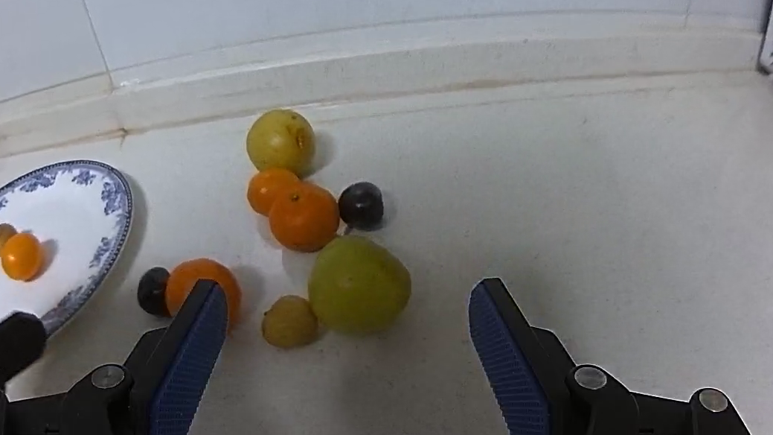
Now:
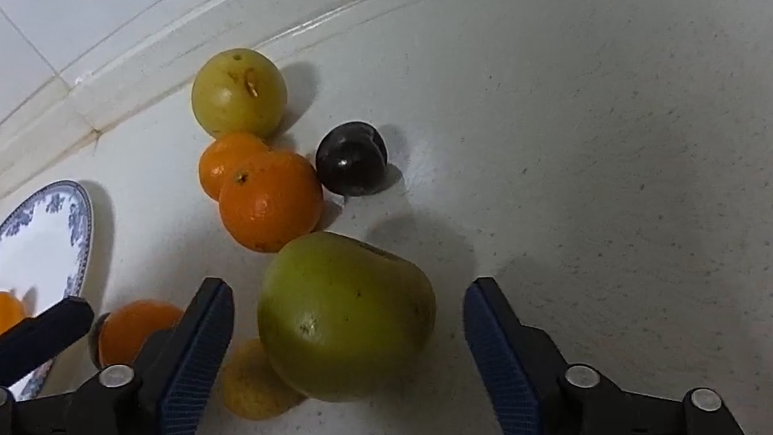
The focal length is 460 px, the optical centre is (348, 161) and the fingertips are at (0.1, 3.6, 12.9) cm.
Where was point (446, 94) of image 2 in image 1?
[424, 180]
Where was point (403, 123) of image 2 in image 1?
[393, 190]
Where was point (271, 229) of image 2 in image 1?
[306, 235]
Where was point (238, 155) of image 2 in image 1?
[283, 183]
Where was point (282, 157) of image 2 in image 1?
[322, 191]
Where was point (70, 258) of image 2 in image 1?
[105, 224]
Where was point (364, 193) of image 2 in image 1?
[364, 228]
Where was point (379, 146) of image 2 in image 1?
[382, 200]
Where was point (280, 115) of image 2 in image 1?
[309, 164]
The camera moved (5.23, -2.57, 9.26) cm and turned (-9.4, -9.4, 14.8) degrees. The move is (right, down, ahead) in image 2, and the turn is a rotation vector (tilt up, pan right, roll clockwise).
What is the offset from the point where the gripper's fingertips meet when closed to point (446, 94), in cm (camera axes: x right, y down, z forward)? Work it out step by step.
Same point in image 1: (424, 180)
Lens distortion: small
With the camera's turn undone = (424, 180) rotated by (9.4, 9.4, -14.8) degrees = (497, 73)
Disparity in x = 497 - 446 = 51 px
Pixels from centre = 497 - 348 = 149 px
Depth = (focal length * move right - pixels from centre * move ahead) / disparity = (460 * 5.23 - 149 * 9.26) / 51 = (2405.8 - 1379.74) / 51 = 1026.06 / 51 = 20.1 cm
Right of the camera = (x - centre x) * depth / focal length = (446 - 348) * 20.1 / 460 = 4.3 cm
Down from the camera = (y - centre y) * depth / focal length = (94 - 161) * 20.1 / 460 = -2.9 cm
Offset = (right, down, depth) - fingertips = (4.3, -2.9, 20.1) - (0.1, 3.6, 12.9) = (4.2, -6.5, 7.2) cm
If I closed now, would that point be between the fingertips? no
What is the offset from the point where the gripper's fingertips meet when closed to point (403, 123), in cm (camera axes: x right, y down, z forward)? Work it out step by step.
Same point in image 1: (393, 190)
Lens distortion: small
With the camera's turn undone = (393, 190) rotated by (9.4, 9.4, -14.8) degrees = (467, 92)
Disparity in x = 467 - 403 = 64 px
Pixels from centre = 467 - 348 = 119 px
Depth = (focal length * move right - pixels from centre * move ahead) / disparity = (460 * 5.23 - 119 * 9.26) / 64 = (2405.8 - 1101.94) / 64 = 1303.86 / 64 = 20.4 cm
Right of the camera = (x - centre x) * depth / focal length = (403 - 348) * 20.4 / 460 = 2.4 cm
Down from the camera = (y - centre y) * depth / focal length = (123 - 161) * 20.4 / 460 = -1.7 cm
Offset = (right, down, depth) - fingertips = (2.4, -1.7, 20.4) - (0.1, 3.6, 12.9) = (2.3, -5.3, 7.5) cm
If I closed now, would that point be between the fingertips? no
